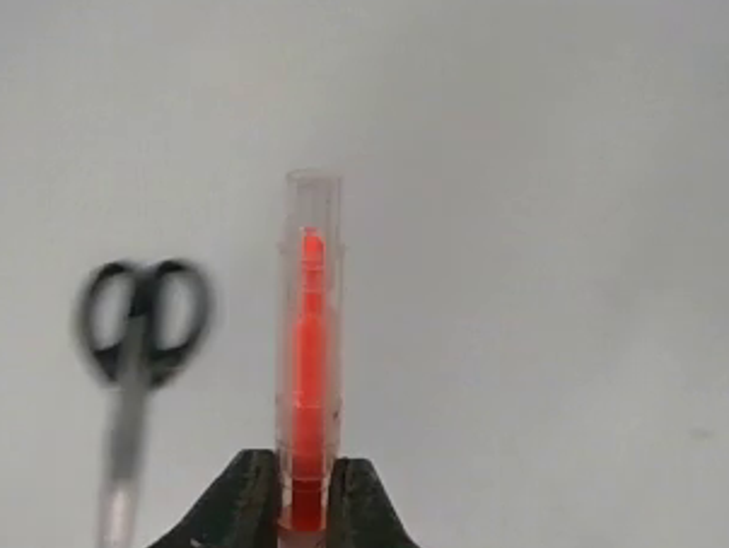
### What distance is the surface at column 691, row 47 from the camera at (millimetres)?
Roughly 434 mm

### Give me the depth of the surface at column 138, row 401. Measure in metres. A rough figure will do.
Roughly 0.43 m

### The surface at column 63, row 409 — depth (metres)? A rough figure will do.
Roughly 0.44 m

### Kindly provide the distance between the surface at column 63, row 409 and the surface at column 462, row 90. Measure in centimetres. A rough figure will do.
Roughly 24 cm

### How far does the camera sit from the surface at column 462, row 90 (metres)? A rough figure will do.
Roughly 0.45 m

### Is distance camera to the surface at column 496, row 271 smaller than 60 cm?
Yes

